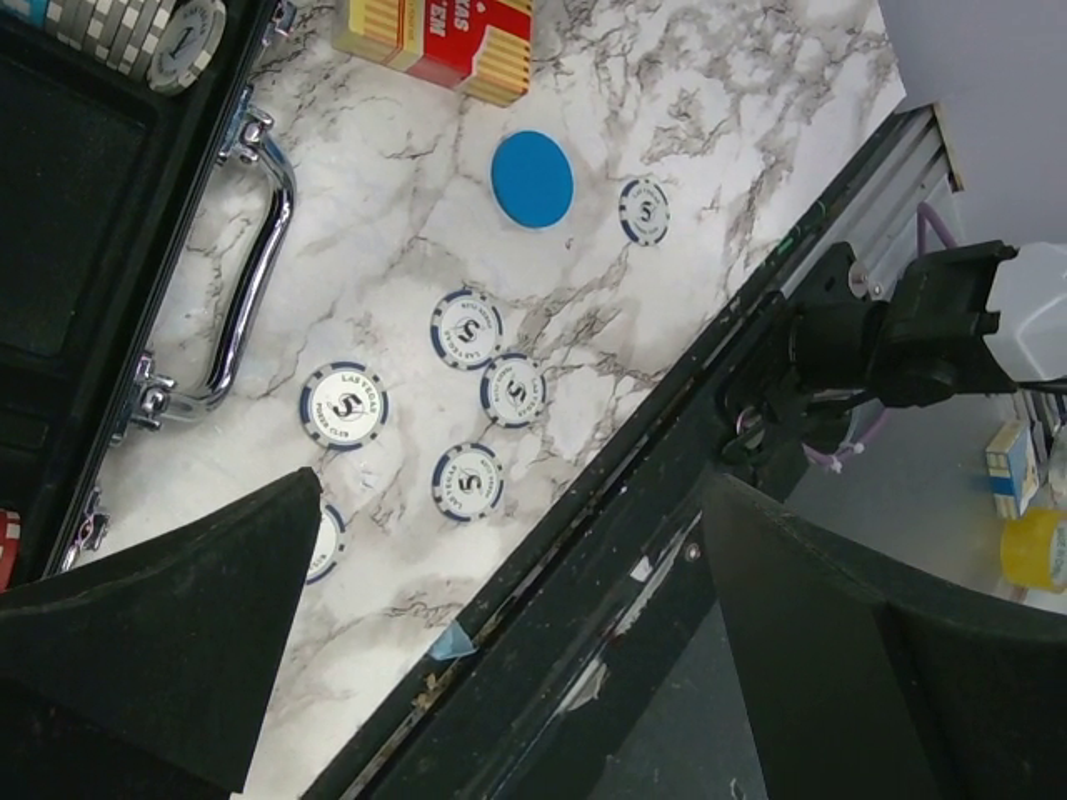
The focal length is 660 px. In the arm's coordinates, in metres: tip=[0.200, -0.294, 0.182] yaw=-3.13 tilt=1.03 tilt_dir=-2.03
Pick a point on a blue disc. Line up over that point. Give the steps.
Blue disc: at (530, 167)
Going straight down, the gripper lands at: (295, 449)
Offset right in the picture ≈ 0.121 m
Offset up in the picture ≈ 0.145 m
Picture right, in the arm's axes = (cos(yaw), sin(yaw)) = (cos(-3.13), sin(-3.13)) = (-1.000, -0.012)
Picture up, in the arm's axes = (-sin(yaw), cos(yaw)) = (0.012, -1.000)
Move = offset right × picture right + offset up × picture up = 0.121 × (-1.000, -0.012) + 0.145 × (0.012, -1.000) = (-0.119, -0.146) m
Target = tip + move = (0.200, -0.294) + (-0.119, -0.146) = (0.081, -0.440) m
Distance to move = √((-0.119)² + (-0.146)²) = 0.188 m
Lined up to begin with (within 0.02 m)? 0.188 ≥ 0.02, so no
